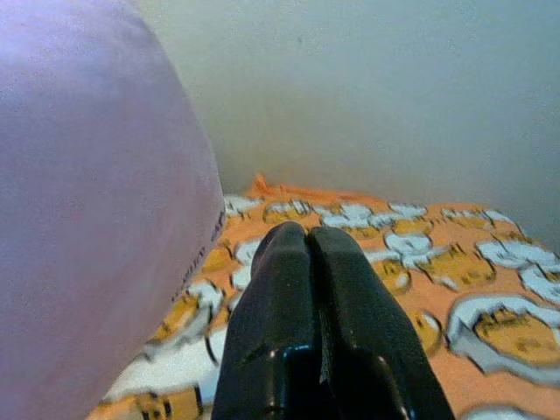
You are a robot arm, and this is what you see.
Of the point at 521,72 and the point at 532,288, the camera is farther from the point at 521,72.
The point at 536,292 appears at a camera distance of 56.9 cm.
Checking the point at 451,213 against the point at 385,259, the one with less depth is the point at 385,259.
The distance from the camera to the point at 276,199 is 108.7 cm.
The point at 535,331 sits 47.7 cm from the camera.
